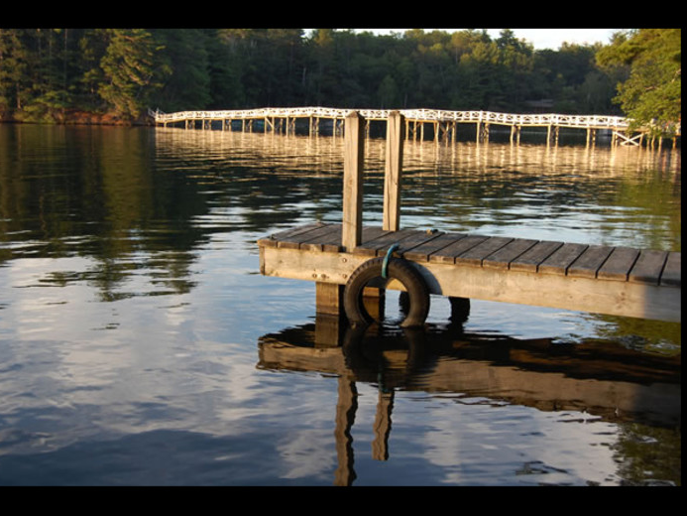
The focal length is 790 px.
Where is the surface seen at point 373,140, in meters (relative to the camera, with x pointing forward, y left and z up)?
(57.08, -2.16, 8.52)

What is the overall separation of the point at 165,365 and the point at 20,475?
7.26 feet

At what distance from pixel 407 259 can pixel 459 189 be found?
52.1 ft

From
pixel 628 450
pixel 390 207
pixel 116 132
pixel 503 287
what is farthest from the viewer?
pixel 116 132

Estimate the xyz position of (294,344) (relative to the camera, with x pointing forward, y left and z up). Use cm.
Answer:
(786, 49, -87)

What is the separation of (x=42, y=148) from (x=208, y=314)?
33129 mm

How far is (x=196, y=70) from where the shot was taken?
78.6m

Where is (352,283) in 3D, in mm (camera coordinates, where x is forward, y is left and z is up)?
(8282, -94, -266)

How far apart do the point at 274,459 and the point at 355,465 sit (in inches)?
21.1

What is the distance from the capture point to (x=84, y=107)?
7411cm

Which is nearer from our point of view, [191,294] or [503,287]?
[503,287]

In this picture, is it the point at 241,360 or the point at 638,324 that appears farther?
the point at 638,324

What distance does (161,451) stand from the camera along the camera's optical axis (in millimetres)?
5271

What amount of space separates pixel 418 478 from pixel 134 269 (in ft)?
23.5

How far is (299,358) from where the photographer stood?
7.45 m

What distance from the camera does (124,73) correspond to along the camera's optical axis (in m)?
73.7

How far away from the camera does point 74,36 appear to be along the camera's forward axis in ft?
254

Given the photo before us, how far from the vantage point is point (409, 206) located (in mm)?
18983

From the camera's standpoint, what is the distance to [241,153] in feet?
130

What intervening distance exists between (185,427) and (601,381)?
11.9 feet

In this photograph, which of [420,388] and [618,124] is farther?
[618,124]

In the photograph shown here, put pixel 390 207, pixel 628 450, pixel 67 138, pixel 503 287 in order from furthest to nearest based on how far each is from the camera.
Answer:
pixel 67 138, pixel 390 207, pixel 503 287, pixel 628 450

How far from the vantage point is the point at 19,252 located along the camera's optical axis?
1219 centimetres
